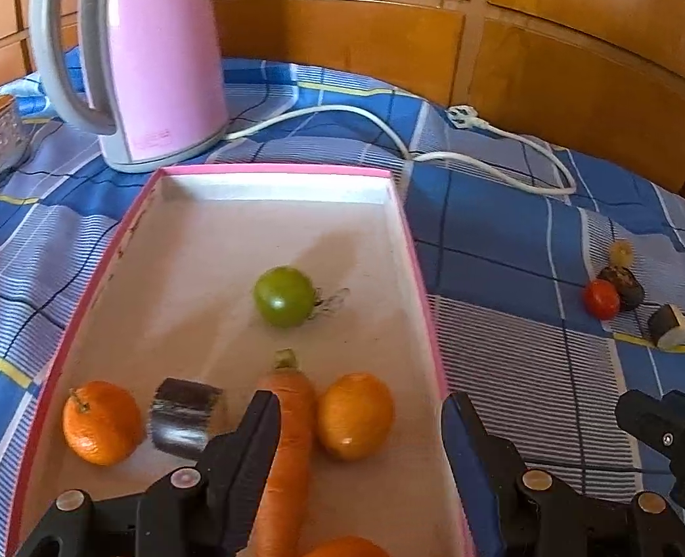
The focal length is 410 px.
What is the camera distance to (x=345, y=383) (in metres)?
0.171

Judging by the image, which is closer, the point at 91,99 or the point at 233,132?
the point at 91,99

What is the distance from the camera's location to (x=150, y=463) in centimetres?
15.8

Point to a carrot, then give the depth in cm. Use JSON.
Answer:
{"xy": [287, 467], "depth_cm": 14.2}

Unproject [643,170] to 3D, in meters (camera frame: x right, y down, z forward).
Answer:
(0.429, -0.161, 0.447)

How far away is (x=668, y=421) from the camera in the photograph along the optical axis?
11.1cm

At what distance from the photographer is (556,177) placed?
39.5 centimetres

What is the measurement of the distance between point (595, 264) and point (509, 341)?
0.471 feet

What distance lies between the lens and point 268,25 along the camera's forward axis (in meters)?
0.442

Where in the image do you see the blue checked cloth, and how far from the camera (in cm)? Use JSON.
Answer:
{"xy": [527, 362], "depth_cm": 22.4}

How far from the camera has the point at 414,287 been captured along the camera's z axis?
21.9cm

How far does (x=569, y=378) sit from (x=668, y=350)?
0.378 feet

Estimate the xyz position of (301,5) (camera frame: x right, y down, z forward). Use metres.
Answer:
(-0.055, -0.340, 0.419)

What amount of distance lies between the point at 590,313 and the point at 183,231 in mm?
306

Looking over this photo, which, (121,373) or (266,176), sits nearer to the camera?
(121,373)

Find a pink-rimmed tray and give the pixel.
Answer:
(431, 310)

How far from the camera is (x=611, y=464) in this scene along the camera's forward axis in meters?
0.171

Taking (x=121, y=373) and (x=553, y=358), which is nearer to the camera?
(x=121, y=373)

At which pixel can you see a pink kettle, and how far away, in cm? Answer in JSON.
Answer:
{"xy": [152, 46], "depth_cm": 27.4}

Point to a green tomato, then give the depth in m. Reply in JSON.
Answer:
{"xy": [284, 296], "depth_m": 0.209}

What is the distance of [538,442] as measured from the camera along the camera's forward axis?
18.3 centimetres

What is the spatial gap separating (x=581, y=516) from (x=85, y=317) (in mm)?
231
